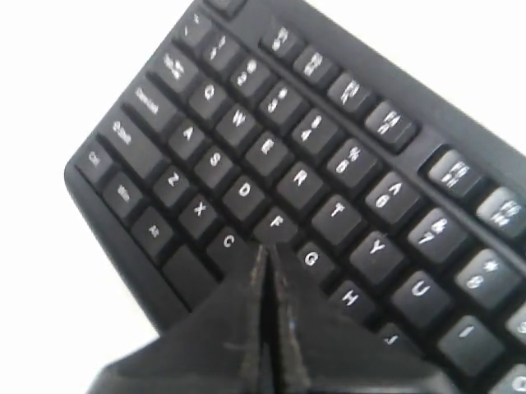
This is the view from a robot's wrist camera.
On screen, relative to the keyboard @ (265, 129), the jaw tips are lower.
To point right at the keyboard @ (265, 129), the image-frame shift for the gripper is up.
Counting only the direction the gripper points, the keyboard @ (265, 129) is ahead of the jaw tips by 6.5 centimeters.
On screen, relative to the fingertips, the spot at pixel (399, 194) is higher.
